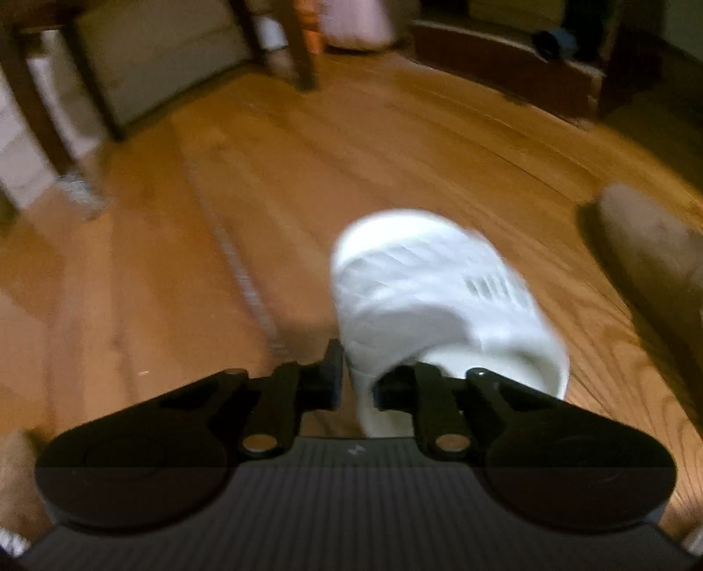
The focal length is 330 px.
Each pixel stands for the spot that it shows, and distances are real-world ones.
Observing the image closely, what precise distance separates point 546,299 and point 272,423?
0.683 ft

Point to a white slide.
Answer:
[431, 299]

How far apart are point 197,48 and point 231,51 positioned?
92 millimetres

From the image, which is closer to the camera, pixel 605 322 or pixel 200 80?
pixel 605 322

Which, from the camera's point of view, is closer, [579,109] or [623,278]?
[623,278]

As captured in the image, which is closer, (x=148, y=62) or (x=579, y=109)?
(x=579, y=109)

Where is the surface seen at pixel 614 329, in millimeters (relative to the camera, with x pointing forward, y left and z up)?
(184, -187, -32)

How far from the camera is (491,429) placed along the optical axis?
7.0 cm

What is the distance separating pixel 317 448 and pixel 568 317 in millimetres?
206

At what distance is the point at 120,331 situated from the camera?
0.227 meters

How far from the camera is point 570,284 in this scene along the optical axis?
210mm

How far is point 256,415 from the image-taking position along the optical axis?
7.2cm

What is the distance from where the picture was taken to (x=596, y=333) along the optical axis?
0.186m

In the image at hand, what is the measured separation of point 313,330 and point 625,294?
0.783 feet

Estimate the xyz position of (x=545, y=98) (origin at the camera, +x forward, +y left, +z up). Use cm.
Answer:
(34.0, -25.4, 25.4)

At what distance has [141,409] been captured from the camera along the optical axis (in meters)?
0.064

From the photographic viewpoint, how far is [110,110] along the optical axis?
0.530m

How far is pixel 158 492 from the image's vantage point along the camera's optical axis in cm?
4.2
